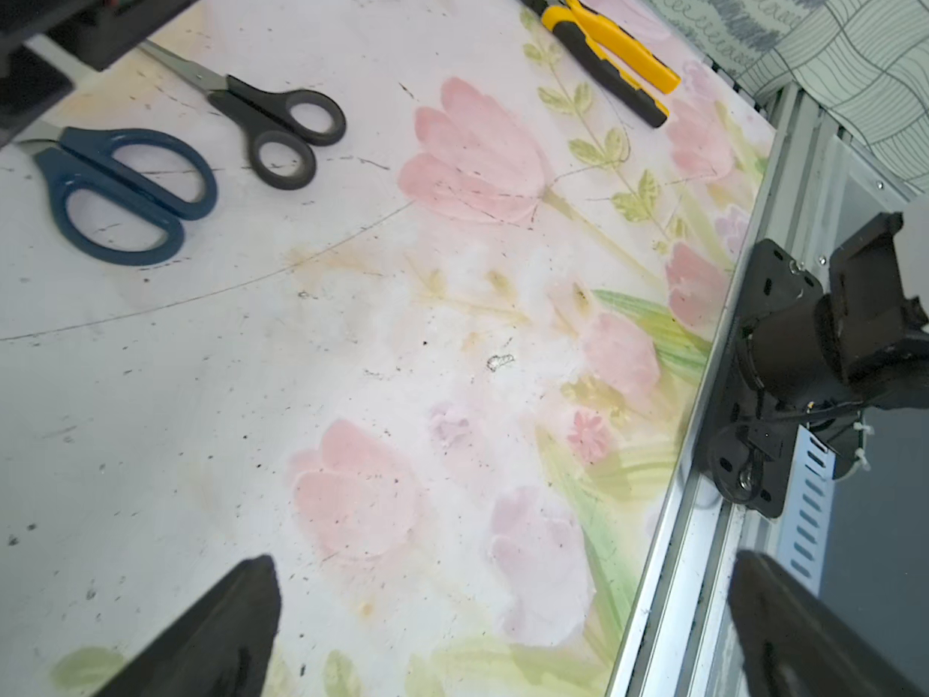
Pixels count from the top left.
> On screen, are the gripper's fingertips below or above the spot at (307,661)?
above
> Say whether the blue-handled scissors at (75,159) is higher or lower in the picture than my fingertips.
higher
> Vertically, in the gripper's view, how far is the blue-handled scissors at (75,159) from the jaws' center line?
1.5 inches up
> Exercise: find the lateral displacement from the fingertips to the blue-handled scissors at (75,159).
7.9 inches left
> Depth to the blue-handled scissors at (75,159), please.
9.2 inches
